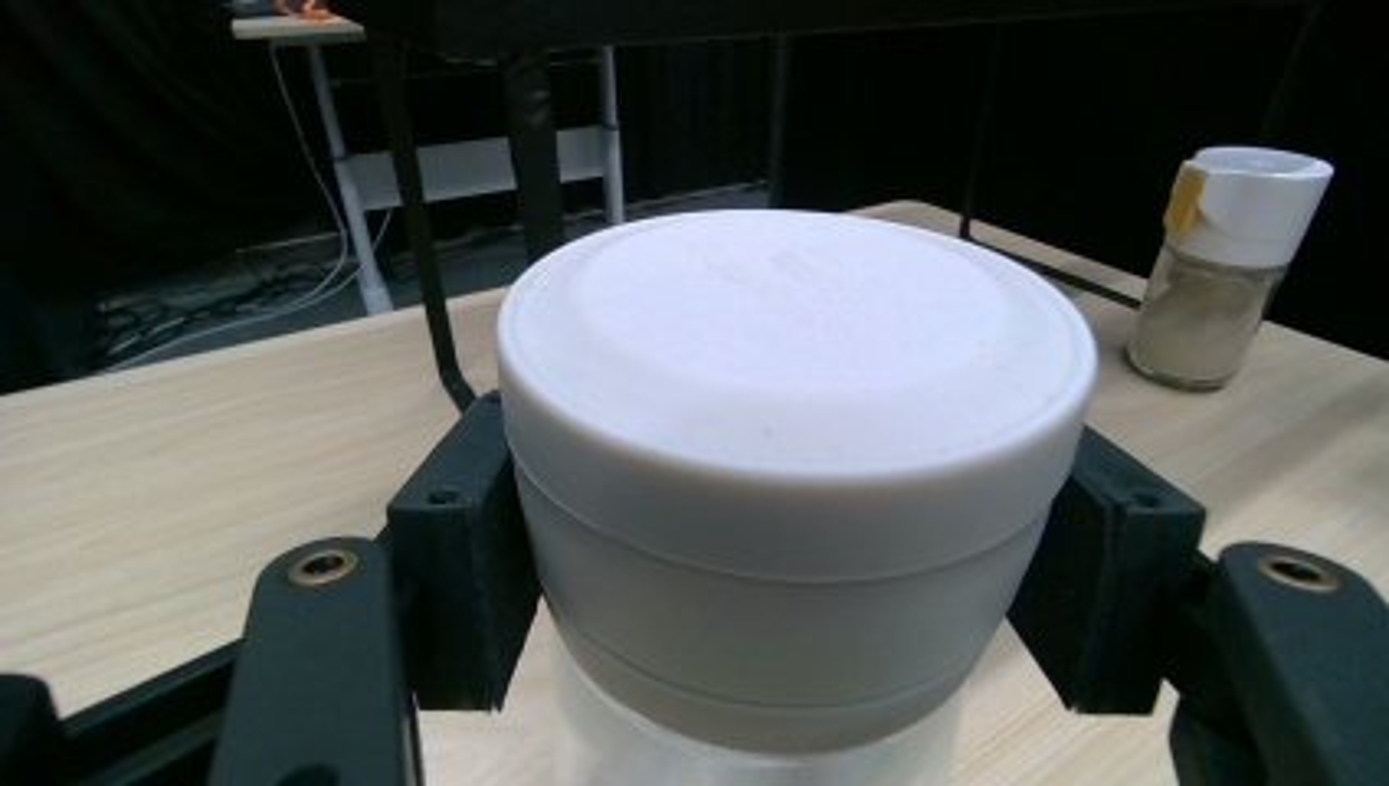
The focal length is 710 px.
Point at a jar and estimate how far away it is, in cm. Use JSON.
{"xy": [794, 476], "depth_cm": 5.6}
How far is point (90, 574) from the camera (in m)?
0.308
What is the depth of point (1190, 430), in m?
0.400
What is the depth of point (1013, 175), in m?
0.669
